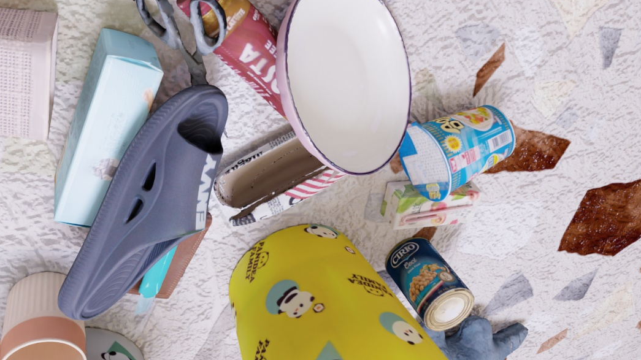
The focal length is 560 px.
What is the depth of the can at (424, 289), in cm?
76.2
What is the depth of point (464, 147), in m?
0.619
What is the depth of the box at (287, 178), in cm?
62.6
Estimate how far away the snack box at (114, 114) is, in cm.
52.1
